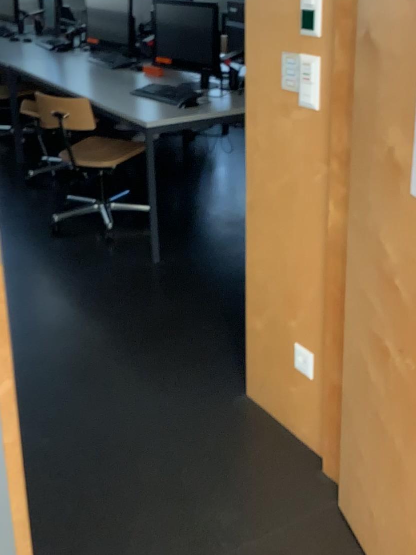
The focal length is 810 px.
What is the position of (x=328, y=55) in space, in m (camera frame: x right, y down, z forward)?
(0.31, -0.57, 2.04)

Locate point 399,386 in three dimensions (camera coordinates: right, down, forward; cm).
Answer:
(42, 24, 182)

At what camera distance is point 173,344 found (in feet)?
10.8

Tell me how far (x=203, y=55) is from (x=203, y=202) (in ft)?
2.82

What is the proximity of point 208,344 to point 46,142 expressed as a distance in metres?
1.70

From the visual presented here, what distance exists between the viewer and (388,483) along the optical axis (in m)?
1.95

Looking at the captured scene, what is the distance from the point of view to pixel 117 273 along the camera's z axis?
394cm

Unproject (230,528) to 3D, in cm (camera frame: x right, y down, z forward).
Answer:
(6, 69, 231)

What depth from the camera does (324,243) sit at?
87.6 inches

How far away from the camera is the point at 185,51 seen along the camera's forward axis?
451 centimetres

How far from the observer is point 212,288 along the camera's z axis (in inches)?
148

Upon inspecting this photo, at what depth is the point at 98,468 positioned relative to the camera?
2.56 m

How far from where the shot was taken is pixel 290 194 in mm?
2377

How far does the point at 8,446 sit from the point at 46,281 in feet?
7.10

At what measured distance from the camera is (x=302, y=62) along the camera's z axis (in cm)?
225
